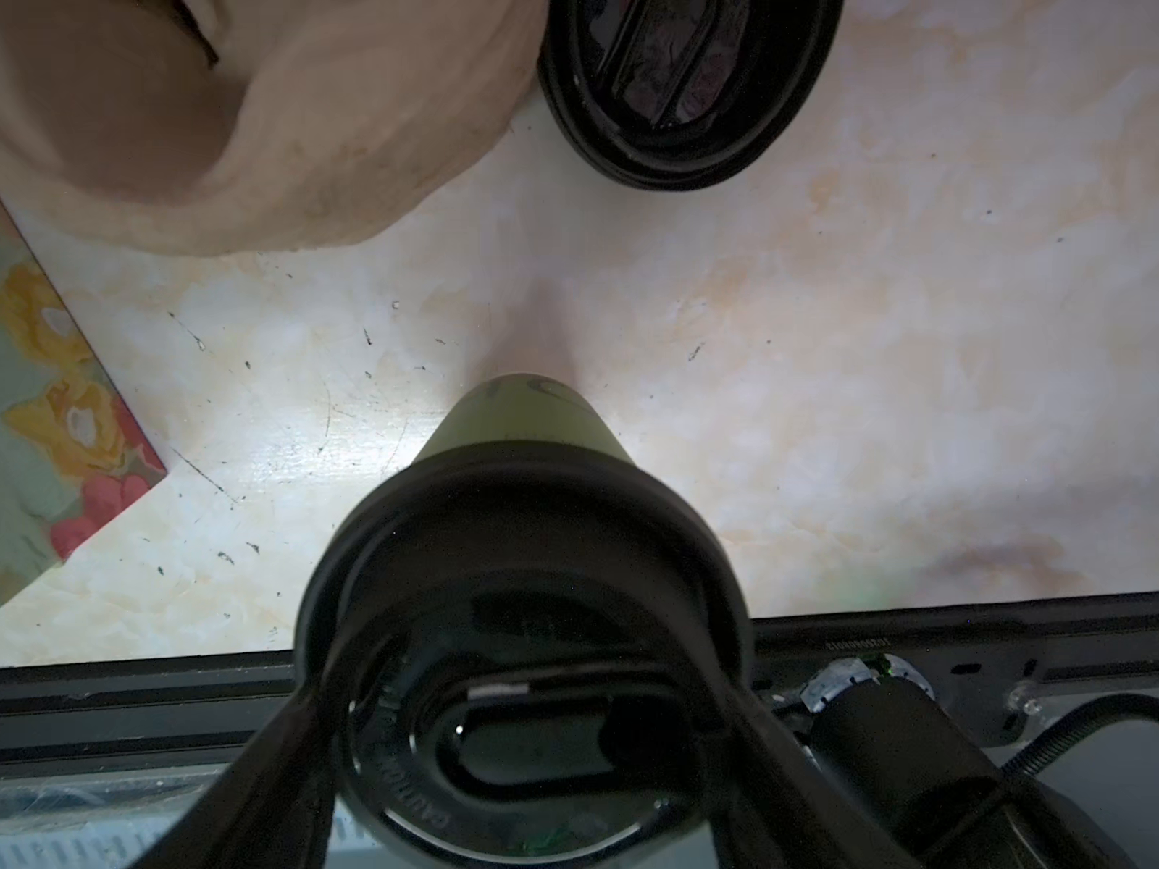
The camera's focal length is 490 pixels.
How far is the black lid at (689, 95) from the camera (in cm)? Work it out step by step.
Actual span ≈ 8.3 cm
Opposite edges: (545, 95), (807, 95)
Apparent span = 807 - 545 = 262 px
Depth = focal length · actual span / apparent span = 490 · 8.3 / 262 = 15.5 cm
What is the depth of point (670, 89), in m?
0.160
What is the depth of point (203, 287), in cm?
19.0
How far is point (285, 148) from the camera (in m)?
0.071
